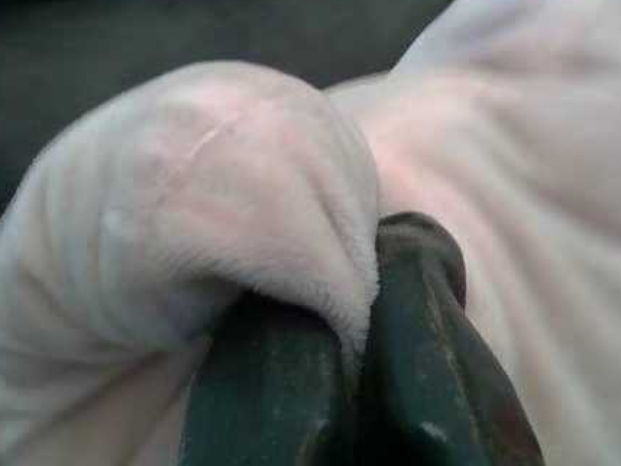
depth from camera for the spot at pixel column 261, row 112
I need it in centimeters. 7.2 centimeters.
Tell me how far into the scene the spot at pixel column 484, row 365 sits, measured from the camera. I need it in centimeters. 6.2 centimeters.
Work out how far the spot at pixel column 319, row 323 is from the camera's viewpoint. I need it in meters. 0.063 meters.
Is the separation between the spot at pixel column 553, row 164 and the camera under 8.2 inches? Yes.
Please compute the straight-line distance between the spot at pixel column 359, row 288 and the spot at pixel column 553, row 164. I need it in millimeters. 72 millimeters.
